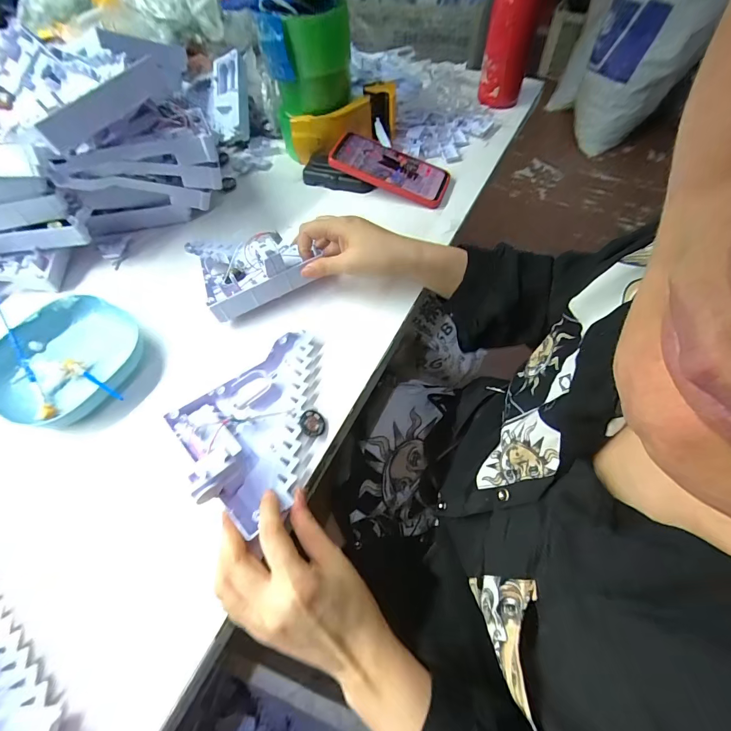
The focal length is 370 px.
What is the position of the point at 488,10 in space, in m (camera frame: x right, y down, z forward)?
(0.576, -1.669, 1.731)

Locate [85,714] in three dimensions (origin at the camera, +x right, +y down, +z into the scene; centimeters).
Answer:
(-19.3, 24.1, 25.4)

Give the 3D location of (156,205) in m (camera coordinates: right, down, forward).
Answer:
(-0.270, -0.207, 0.477)

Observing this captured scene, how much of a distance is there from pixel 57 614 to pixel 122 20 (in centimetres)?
85.7

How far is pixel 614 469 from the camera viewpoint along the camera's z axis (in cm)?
21.9

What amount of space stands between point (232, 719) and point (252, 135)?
100.5cm

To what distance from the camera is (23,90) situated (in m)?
0.415

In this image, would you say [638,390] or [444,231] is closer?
[638,390]

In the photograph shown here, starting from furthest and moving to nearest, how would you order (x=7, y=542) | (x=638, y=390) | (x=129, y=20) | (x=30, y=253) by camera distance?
(x=129, y=20), (x=30, y=253), (x=7, y=542), (x=638, y=390)

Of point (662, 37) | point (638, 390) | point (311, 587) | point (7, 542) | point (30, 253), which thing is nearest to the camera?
point (638, 390)

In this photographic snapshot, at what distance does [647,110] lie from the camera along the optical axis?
1.573m

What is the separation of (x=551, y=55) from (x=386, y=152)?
76.07 inches

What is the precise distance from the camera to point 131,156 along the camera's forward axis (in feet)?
1.341

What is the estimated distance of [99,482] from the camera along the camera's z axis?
0.346 meters

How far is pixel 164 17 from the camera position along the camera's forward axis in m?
0.614

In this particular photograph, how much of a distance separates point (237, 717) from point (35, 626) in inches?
22.38

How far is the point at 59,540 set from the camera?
0.318 meters

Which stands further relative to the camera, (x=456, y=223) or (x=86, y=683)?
(x=456, y=223)

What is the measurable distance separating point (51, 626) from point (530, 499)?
14.95 inches

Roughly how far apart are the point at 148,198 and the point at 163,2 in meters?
0.413

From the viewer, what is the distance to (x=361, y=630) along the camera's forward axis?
26.1 centimetres

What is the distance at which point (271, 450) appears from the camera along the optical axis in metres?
0.326

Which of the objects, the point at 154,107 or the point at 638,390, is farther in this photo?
the point at 154,107
